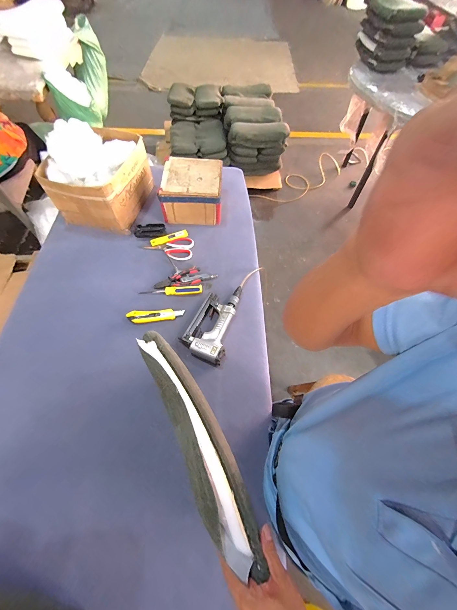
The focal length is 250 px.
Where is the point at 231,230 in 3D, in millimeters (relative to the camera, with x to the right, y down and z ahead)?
(13, -292, 970)

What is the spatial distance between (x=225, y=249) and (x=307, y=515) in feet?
2.530

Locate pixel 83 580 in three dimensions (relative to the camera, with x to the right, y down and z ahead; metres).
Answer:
(-0.268, 0.509, 0.457)

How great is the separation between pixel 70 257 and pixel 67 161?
0.996 feet

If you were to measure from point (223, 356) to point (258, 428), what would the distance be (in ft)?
0.664

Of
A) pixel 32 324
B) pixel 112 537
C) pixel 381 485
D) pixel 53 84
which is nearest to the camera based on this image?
pixel 381 485

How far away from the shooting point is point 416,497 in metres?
0.197

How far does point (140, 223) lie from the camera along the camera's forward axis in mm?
917

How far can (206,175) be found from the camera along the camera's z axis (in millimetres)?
902

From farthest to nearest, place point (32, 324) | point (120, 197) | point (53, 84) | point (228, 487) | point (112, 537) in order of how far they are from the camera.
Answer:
point (53, 84) > point (120, 197) > point (32, 324) > point (112, 537) > point (228, 487)

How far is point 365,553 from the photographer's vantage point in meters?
0.227

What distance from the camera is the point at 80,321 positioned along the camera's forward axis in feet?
2.490

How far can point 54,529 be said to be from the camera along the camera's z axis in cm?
51.0

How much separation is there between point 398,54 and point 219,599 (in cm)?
257.5

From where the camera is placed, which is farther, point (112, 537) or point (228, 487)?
point (112, 537)

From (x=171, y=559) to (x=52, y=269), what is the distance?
869 mm

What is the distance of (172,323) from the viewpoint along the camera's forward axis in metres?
0.737

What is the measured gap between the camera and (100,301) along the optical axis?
0.782 meters

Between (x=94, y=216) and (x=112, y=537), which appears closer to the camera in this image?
(x=112, y=537)

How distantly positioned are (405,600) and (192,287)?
2.306 ft

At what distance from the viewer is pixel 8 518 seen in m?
0.524

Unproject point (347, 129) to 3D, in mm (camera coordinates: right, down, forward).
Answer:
(915, -1348, 1901)

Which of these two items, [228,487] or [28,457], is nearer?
[228,487]
